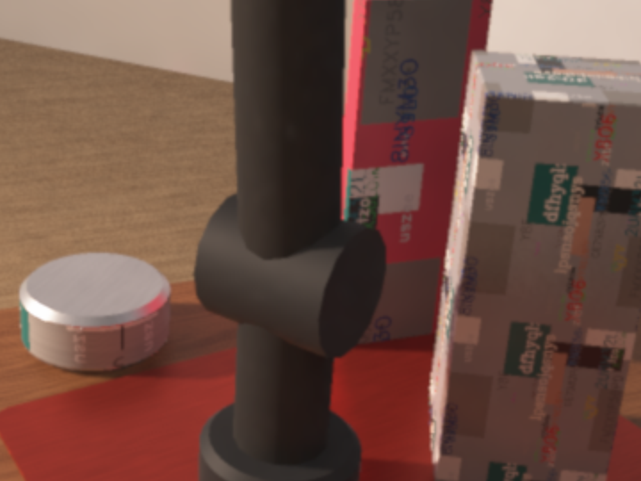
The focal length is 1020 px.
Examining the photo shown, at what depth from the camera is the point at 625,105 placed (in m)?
0.41

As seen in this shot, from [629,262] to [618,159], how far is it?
4.5 cm

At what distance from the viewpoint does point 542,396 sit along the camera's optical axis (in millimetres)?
461

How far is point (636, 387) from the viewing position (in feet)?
1.91

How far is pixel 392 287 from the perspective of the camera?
1.926 ft

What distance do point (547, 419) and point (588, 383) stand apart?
0.03 metres

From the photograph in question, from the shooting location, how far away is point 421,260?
1.926ft

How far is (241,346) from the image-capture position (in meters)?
0.42

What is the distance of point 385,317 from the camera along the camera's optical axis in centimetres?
59.4

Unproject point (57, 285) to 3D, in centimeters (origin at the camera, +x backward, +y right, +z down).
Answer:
(-56.1, -14.7, 2.6)

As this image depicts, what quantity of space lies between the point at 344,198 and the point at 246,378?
0.527 ft

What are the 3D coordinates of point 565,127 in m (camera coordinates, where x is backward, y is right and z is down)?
(-0.409, 0.095, -0.045)

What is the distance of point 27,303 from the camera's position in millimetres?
546

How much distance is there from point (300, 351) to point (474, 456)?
11.4 cm

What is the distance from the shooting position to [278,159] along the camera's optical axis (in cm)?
36.9

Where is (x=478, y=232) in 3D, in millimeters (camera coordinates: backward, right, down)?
(-430, 64, -4)
